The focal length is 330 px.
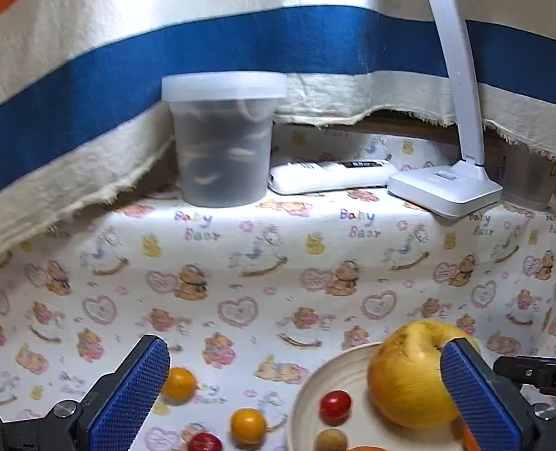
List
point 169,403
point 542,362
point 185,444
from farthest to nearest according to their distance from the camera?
point 169,403
point 185,444
point 542,362

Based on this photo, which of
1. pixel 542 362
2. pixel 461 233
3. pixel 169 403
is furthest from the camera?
pixel 461 233

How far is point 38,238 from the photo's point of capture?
0.238 meters

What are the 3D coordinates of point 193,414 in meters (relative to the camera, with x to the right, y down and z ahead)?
(-0.072, 0.154, 0.234)

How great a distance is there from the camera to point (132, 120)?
23.0 cm

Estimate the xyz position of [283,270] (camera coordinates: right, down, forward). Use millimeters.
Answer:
(4, 37, 275)

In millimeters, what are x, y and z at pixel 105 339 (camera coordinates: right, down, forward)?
(-170, 108, 277)

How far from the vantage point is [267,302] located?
0.288 m

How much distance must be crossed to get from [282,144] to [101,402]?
32.5 centimetres

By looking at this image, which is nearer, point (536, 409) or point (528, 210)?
point (536, 409)

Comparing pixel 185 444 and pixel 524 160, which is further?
pixel 524 160

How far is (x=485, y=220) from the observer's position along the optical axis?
0.931 ft

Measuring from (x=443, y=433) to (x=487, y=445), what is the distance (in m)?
0.191

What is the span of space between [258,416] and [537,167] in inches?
15.17

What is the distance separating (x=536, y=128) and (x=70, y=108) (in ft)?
1.293

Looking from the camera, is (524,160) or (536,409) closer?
(536,409)

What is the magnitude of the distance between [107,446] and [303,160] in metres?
0.333

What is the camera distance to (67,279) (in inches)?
10.06

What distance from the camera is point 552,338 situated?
1.052 feet

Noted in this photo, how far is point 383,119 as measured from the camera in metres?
0.375

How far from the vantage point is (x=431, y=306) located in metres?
0.309

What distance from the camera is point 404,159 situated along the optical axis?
14.67 inches

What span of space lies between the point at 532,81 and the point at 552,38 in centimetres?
5.2
